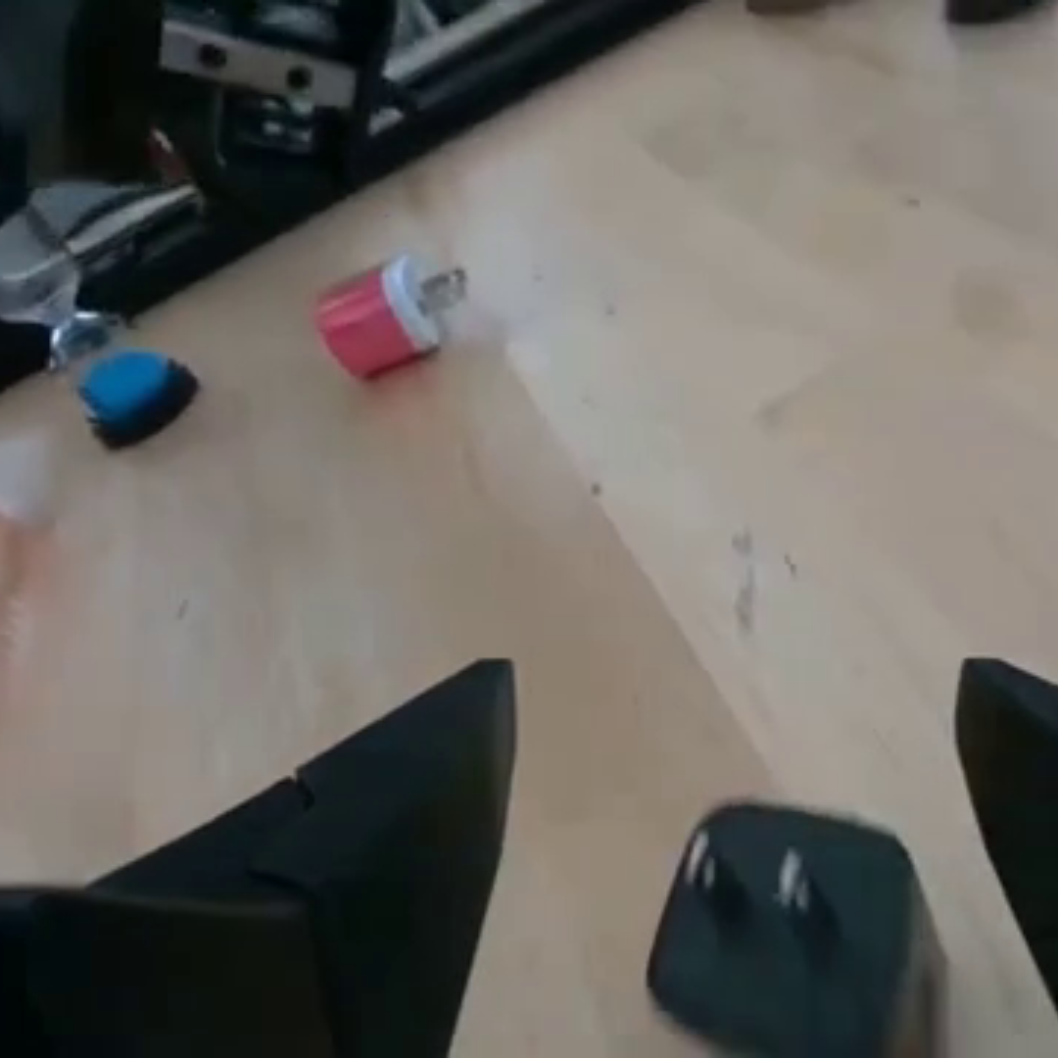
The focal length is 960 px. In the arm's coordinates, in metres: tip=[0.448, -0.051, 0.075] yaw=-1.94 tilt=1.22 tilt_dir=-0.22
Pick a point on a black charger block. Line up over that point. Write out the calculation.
Black charger block: at (797, 959)
Spot straight below the gripper: (812, 842)
Gap right in the picture ≈ -0.004 m
Gap up in the picture ≈ -0.015 m
Picture right, in the arm's axes = (cos(yaw), sin(yaw)) = (cos(-1.94), sin(-1.94)) = (-0.361, -0.933)
Picture up, in the arm's axes = (-sin(yaw), cos(yaw)) = (0.933, -0.361)
Move = gap right × picture right + gap up × picture up = -0.004 × (-0.361, -0.933) + (-0.015) × (0.933, -0.361) = (-0.013, 0.009) m
Target = tip + move = (0.448, -0.051) + (-0.013, 0.009) = (0.435, -0.042) m
Length of the move = √((-0.013)² + 0.009²) = 0.016 m
Lined up to begin with (within 0.02 m)? 0.016 < 0.02, so yes
